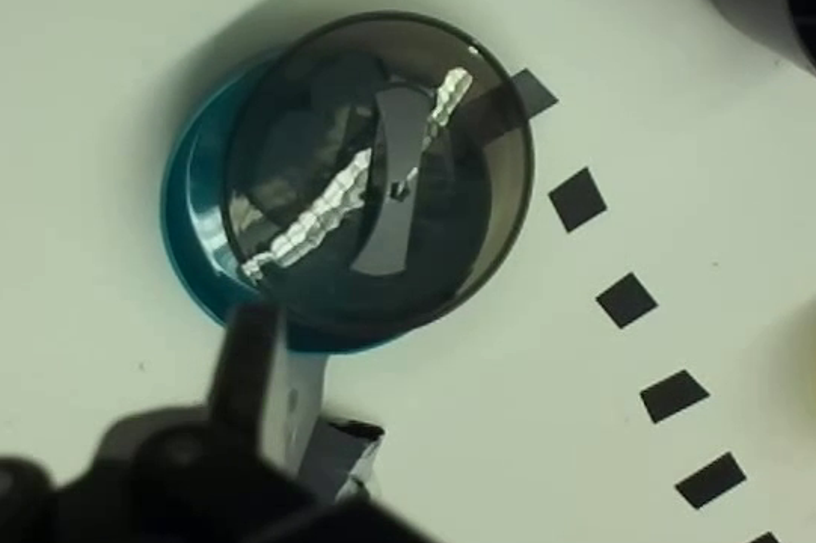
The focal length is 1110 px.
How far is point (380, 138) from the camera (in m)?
0.369
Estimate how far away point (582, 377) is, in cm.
45.1
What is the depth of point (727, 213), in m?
0.431
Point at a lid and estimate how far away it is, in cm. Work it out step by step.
Position in the image: (382, 141)
Opposite edges: (263, 76), (492, 272)
Span in pixels = √((492 - 263)² + (272 - 76)²) = 301 px
Physical span ≈ 10.9 cm
Distance from the camera = focal length · physical span / span in pixels = 1110 · 10.9 / 301 = 40.2 cm
